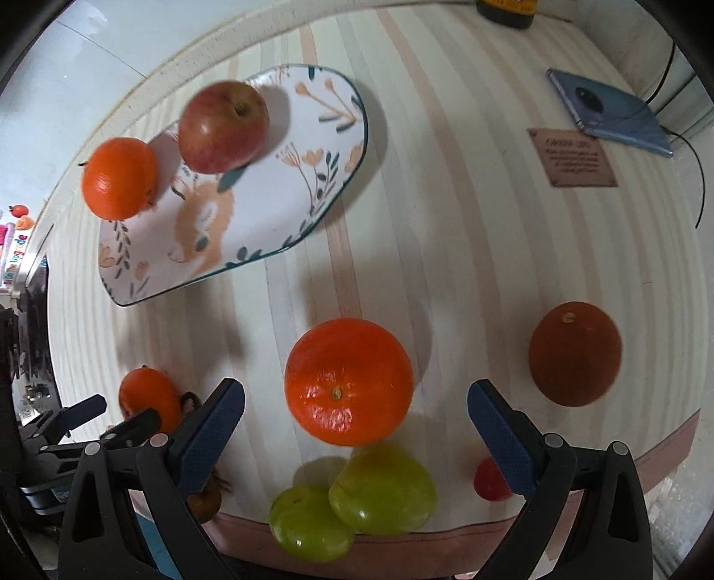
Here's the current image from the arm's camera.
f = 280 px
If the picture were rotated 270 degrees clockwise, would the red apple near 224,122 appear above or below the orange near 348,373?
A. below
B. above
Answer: A.
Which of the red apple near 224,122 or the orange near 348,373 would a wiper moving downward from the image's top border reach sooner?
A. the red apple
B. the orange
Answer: A.
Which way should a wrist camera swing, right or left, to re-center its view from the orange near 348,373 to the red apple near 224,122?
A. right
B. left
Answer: B.
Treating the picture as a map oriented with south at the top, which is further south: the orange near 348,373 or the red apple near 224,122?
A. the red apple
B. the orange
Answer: A.
